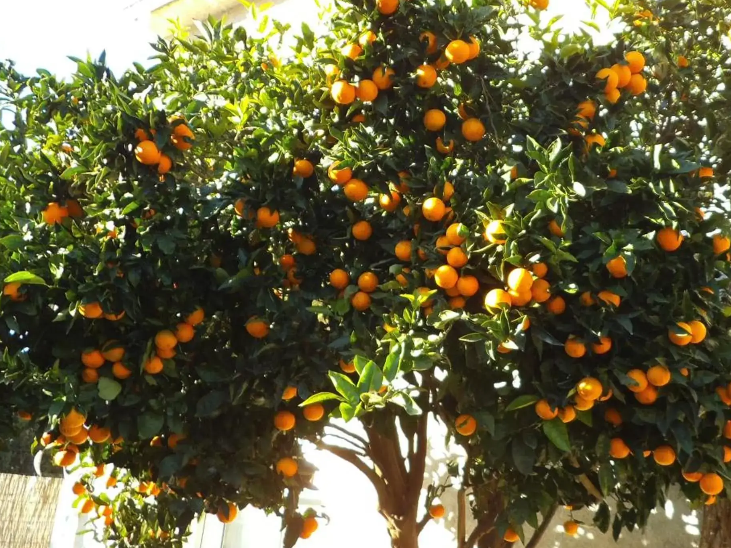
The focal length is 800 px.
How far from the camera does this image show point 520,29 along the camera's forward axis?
3462mm

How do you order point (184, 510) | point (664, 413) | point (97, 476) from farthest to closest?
point (97, 476), point (184, 510), point (664, 413)

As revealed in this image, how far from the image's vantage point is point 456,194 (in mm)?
2901

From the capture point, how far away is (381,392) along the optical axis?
2528 mm

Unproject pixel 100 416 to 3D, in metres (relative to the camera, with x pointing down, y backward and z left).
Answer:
(0.48, -2.80, 0.88)

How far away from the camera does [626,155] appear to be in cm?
261

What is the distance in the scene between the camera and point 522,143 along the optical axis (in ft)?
10.5

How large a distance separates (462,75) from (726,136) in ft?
3.72

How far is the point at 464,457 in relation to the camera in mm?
5110

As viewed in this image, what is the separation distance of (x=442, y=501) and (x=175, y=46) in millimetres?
3156

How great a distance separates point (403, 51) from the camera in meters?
2.97

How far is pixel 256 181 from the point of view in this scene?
10.3 ft

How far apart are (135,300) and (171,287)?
0.80 feet

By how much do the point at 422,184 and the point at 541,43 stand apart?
875mm

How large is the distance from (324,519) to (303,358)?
2596 millimetres

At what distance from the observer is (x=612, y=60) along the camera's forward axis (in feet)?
10.1

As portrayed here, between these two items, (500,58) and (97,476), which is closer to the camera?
(500,58)

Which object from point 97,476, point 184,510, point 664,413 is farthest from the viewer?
point 97,476

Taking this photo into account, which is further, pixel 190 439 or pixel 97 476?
pixel 97 476

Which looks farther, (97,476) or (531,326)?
(97,476)

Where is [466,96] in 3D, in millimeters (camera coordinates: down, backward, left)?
(-700, -3106, -398)

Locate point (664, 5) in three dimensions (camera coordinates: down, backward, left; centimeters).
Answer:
(-121, -343, -134)

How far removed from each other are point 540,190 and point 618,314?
1.53 ft
